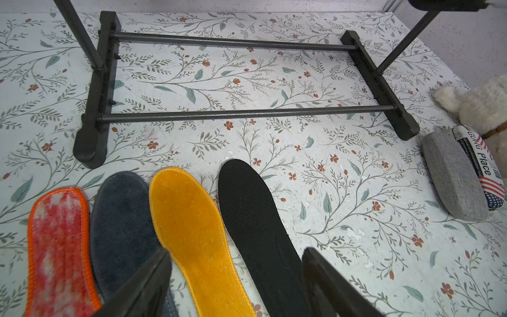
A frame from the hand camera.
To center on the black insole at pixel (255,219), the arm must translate right.
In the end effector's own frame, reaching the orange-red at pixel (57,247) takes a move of 21 centimetres to the left, 9 centimetres down and 7 centimetres forward.
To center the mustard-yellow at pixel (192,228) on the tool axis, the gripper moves 6 centimetres to the left and 9 centimetres down.
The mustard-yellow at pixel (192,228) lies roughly 15 centimetres from the fingertips.
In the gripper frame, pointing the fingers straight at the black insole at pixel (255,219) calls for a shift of 2 centimetres to the right and 9 centimetres down.
